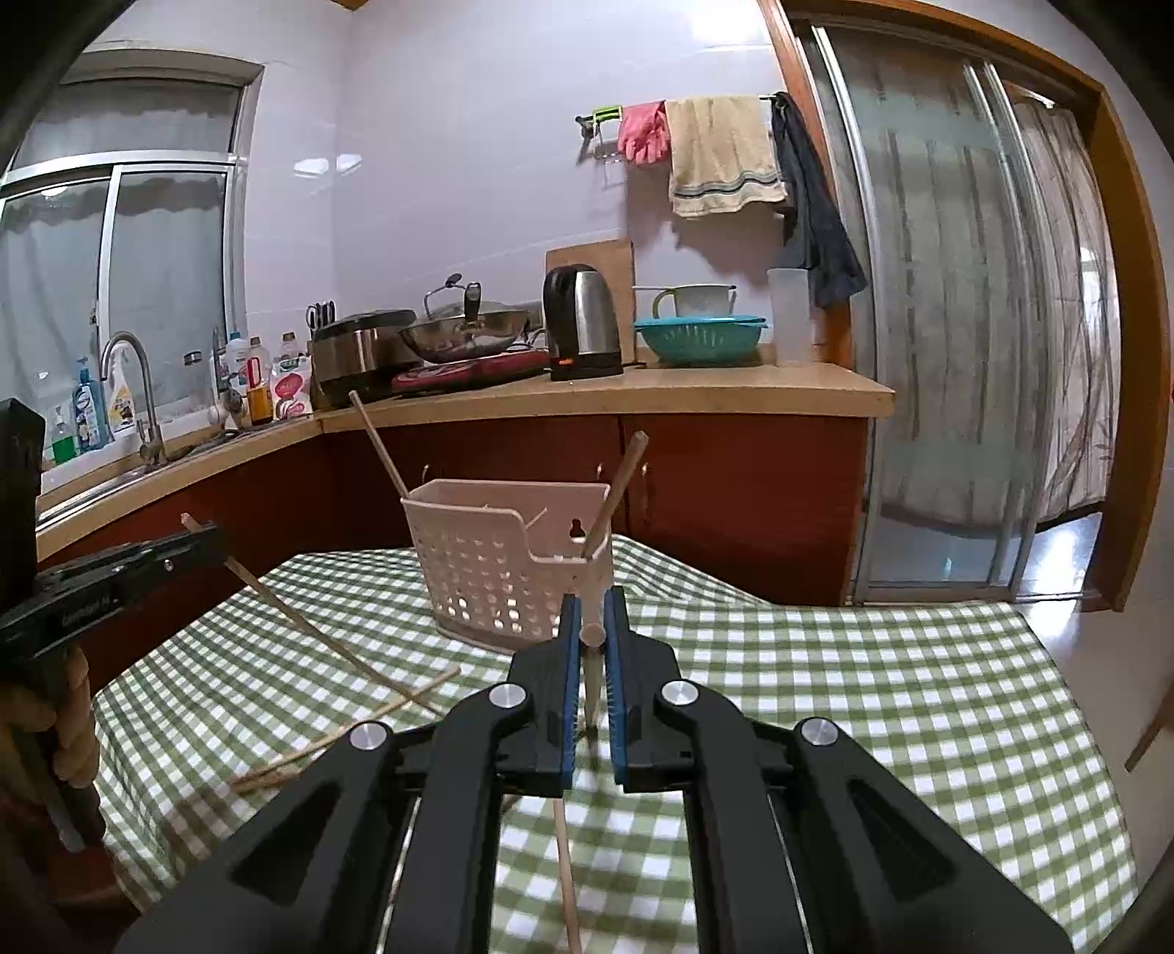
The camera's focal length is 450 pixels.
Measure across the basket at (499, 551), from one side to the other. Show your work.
Actual size ≈ 15.3 cm
Opposite edges: (505, 649), (510, 481)
Apparent size = sqrt((510 - 505)^2 + (649 - 481)^2) = 168 px
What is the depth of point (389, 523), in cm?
94.3
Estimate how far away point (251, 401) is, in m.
1.05
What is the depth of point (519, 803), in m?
0.24
